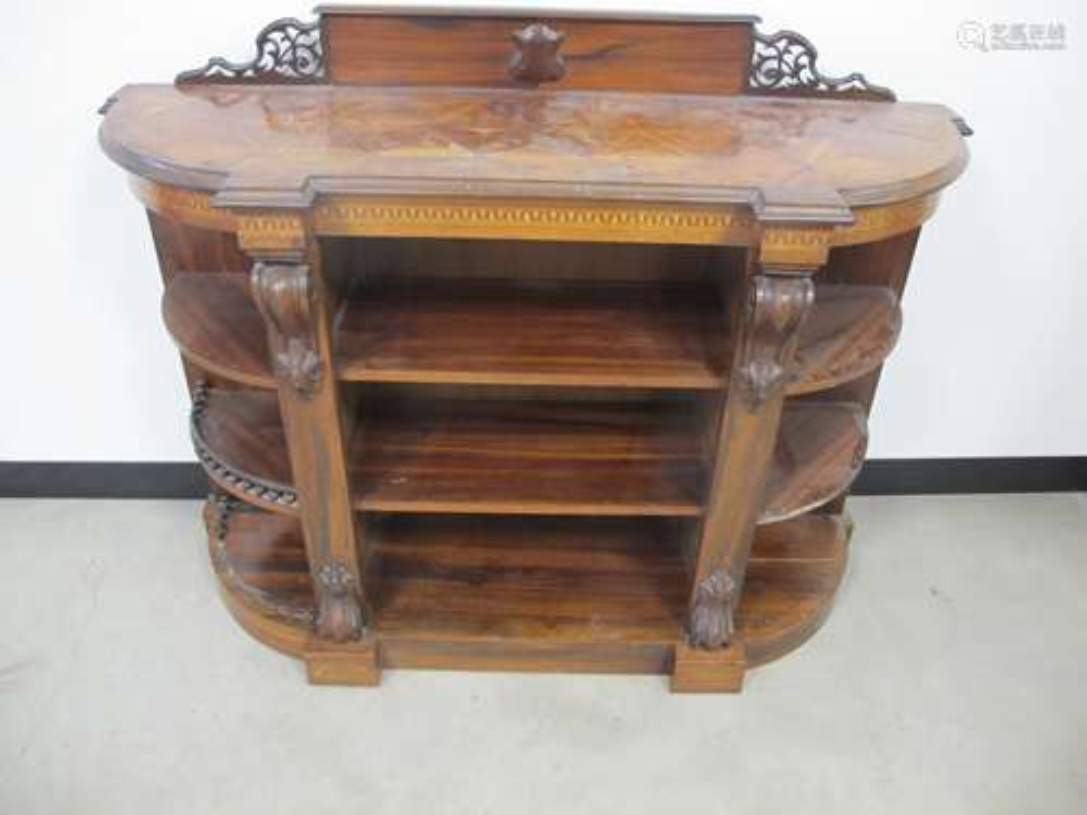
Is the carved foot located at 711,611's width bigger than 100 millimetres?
No.
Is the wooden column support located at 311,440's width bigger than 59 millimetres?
Yes.
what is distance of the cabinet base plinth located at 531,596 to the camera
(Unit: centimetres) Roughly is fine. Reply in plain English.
Along the camera's viewing axis, the cabinet base plinth located at 531,596 is 288 centimetres out.
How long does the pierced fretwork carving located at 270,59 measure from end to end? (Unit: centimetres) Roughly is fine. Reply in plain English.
The true length of the pierced fretwork carving located at 270,59, not its pixel size, is 29 centimetres.
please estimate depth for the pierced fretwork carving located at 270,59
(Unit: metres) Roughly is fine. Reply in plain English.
Looking through the camera, the pierced fretwork carving located at 270,59 is about 2.67 metres away.
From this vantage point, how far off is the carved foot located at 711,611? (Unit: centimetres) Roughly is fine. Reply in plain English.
Relative to the camera, the carved foot located at 711,611 sits at a depth of 276 centimetres.
